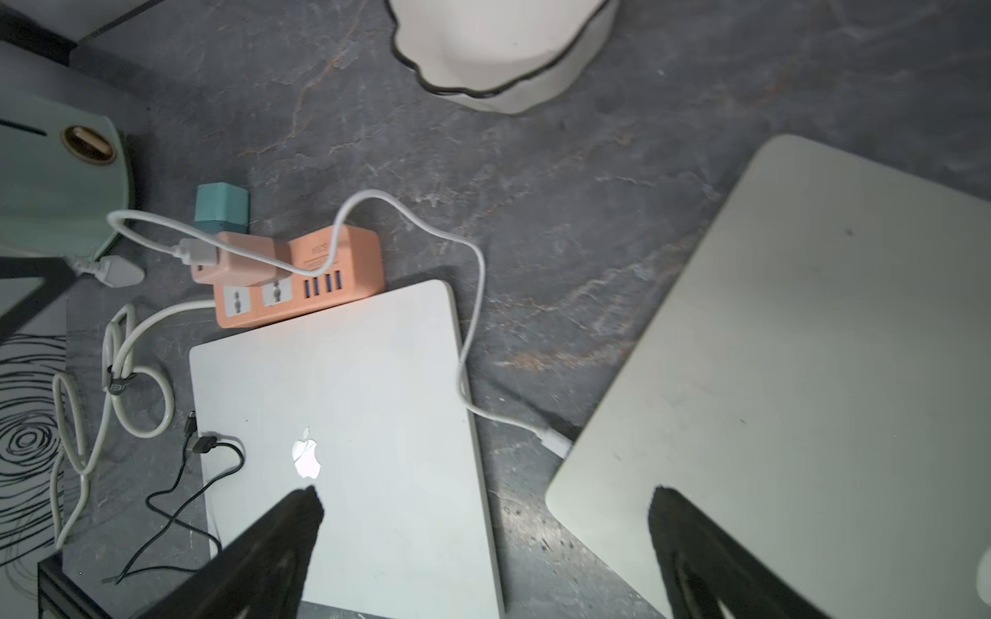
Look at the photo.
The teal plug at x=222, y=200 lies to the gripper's left.
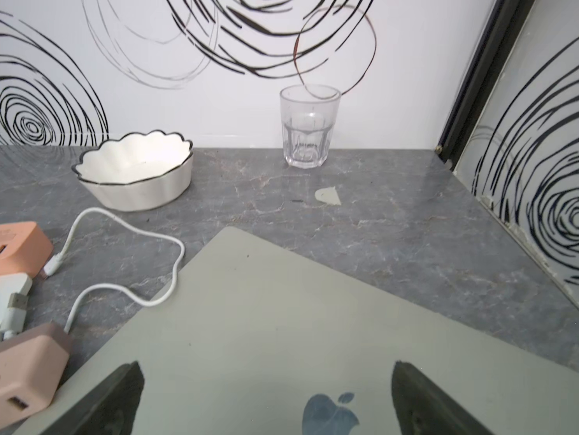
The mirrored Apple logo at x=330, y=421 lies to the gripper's right.
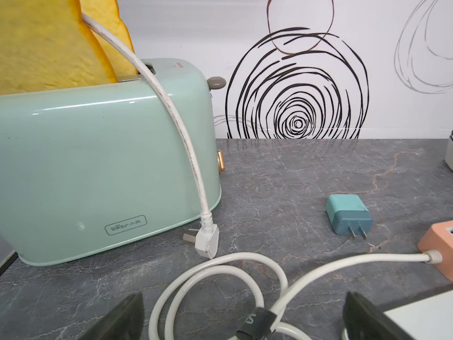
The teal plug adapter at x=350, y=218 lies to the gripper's right.
